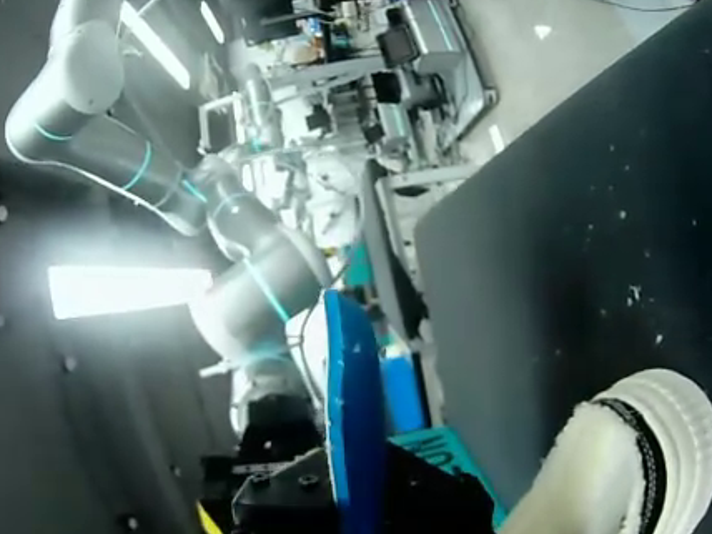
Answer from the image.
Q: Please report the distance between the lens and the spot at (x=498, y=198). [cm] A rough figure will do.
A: about 28 centimeters
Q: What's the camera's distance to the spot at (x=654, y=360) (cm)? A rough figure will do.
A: about 12 centimeters
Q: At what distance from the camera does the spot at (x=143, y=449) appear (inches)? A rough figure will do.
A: about 97 inches
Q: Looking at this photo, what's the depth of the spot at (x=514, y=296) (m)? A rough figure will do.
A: about 0.28 meters
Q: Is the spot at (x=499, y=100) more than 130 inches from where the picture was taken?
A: no
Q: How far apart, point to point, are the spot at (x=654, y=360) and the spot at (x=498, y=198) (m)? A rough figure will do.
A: about 0.19 meters
